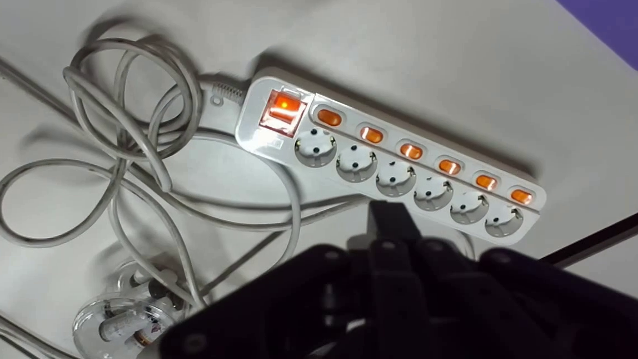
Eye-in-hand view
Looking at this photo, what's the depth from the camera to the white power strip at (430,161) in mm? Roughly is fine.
388 millimetres.
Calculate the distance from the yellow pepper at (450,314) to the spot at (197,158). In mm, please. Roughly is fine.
No yellow pepper in this image.
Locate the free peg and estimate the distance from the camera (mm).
No free peg in view.
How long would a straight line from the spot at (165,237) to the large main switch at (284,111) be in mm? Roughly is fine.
217 millimetres.
